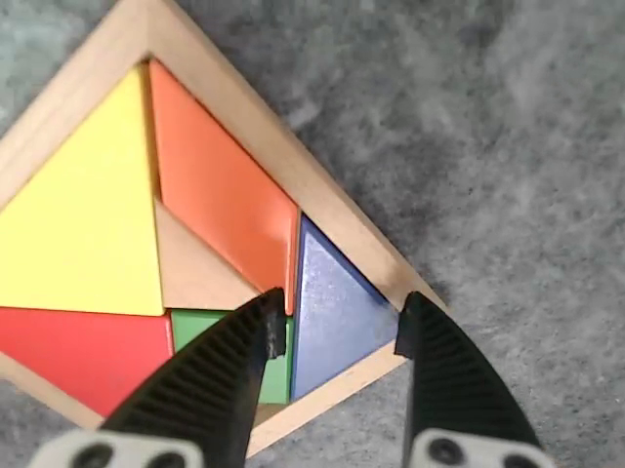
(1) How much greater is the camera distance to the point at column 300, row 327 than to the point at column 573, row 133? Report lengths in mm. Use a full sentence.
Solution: Compared with the point at column 573, row 133, the point at column 300, row 327 is farther from the lens by 23 mm.
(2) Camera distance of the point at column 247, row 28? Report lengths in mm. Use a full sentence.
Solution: The distance from the camera to the point at column 247, row 28 comes out to 108 mm.
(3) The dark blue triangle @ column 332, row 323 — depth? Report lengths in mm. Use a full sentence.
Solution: The range from the camera to the dark blue triangle @ column 332, row 323 is 138 mm.
